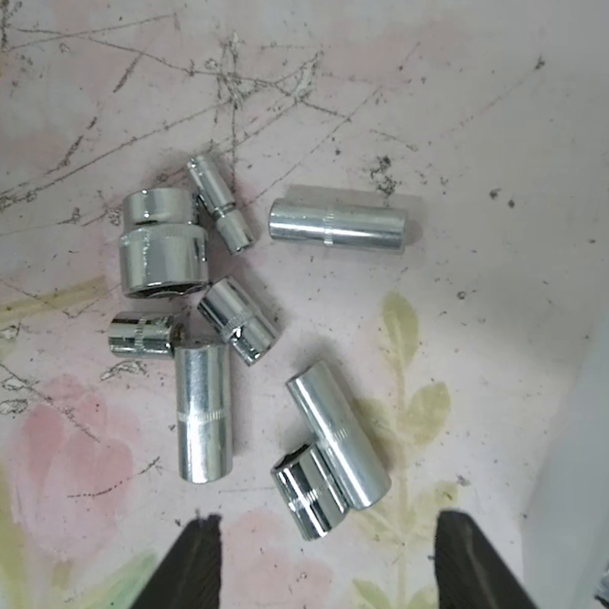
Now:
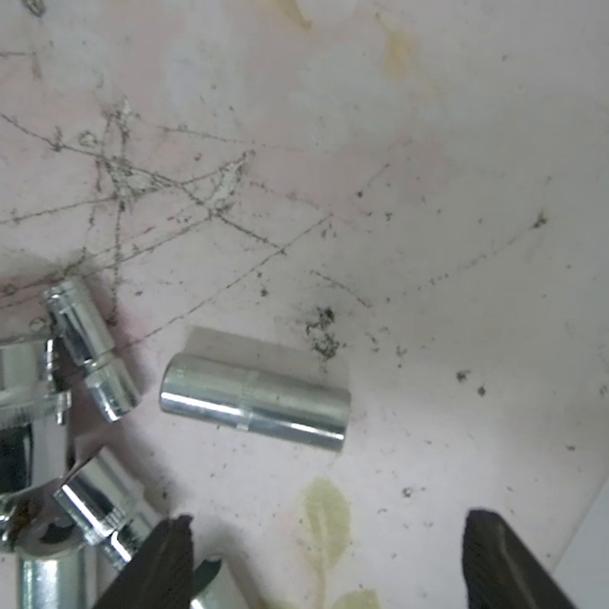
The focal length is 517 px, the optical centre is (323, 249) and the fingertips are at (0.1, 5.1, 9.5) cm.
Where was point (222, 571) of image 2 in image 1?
[318, 366]
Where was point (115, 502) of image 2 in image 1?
[239, 308]
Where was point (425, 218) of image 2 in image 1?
[451, 77]
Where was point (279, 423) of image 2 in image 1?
[354, 235]
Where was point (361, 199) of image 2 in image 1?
[402, 71]
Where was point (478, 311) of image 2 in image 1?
[500, 141]
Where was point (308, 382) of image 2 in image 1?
[373, 207]
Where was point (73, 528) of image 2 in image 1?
[212, 336]
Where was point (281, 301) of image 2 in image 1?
[351, 157]
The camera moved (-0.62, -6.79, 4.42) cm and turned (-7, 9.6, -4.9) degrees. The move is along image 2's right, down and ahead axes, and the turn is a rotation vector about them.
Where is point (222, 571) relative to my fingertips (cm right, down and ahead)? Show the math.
Same point in image 1: (318, 366)
Lens distortion: small
Corrected for the turn = (318, 366) rotated by (7, -9.6, 4.9) degrees = (224, 298)
Parallax in y = 298 - 571 = -273 px
Pixels from centre = 298 - 249 = 49 px
Depth = (focal length * move down - pixels from centre * move ahead) / parallax = (517 * (-6.79) - 49 * 4.42) / (-273) = (-3510.43 - 216.58) / (-273) = -3727.01 / (-273) = 13.7 cm
Right of the camera ~ -2.7 cm
Down from the camera ~ 8.0 cm
From the fingertips = (right, down, depth) - fingertips = (-2.7, 8.0, 13.7) - (0.1, 5.1, 9.5) = (-2.8, 2.9, 4.2) cm
Between the fingers? no
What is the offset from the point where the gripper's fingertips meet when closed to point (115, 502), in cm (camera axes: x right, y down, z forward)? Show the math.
Same point in image 1: (239, 308)
Lens distortion: small
Corrected for the turn = (239, 308) rotated by (7, -9.6, 4.9) degrees = (145, 234)
Parallax in y = 234 - 502 = -268 px
Pixels from centre = 234 - 249 = -15 px
Depth = (focal length * move down - pixels from centre * move ahead) / parallax = (517 * (-6.79) - (-15) * 4.42) / (-268) = (-3510.43 - (-66.3)) / (-268) = -3444.13 / (-268) = 12.9 cm
Right of the camera ~ -5.2 cm
Down from the camera ~ 5.8 cm
From the fingertips = (right, down, depth) - fingertips = (-5.2, 5.8, 12.9) - (0.1, 5.1, 9.5) = (-5.3, 0.7, 3.4) cm
Between the fingers? no
